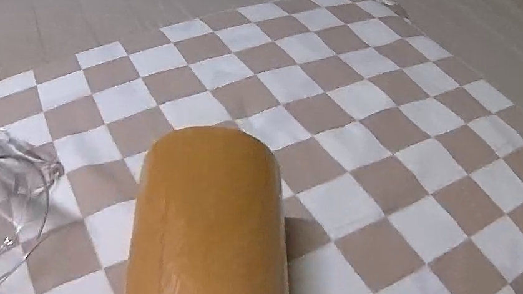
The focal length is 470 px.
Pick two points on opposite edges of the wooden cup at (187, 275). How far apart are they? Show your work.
Actual size ≈ 6.0 cm
Edges: (126, 272), (287, 281)
Apparent size = sqrt((287 - 126)^2 + (281 - 272)^2) = 161 px
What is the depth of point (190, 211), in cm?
17.5
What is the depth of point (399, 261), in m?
0.24
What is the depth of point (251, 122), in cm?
31.9
